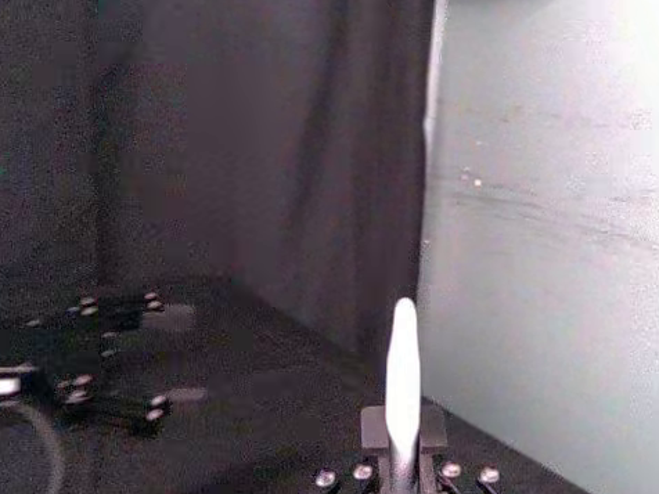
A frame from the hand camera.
Comparing the point at [13, 479] with the point at [215, 342], the nearer to the camera is the point at [13, 479].
The camera depth at the point at [352, 260] is 35.9 inches.
In the real scene, the point at [13, 479] and the point at [352, 260] are separated by 23.4 inches, point to point.
The depth of the point at [123, 188] exceeds that of the point at [233, 390] by 9.3 inches.
Seen from the camera, the point at [263, 208] lies at a depth of 33.8 inches.
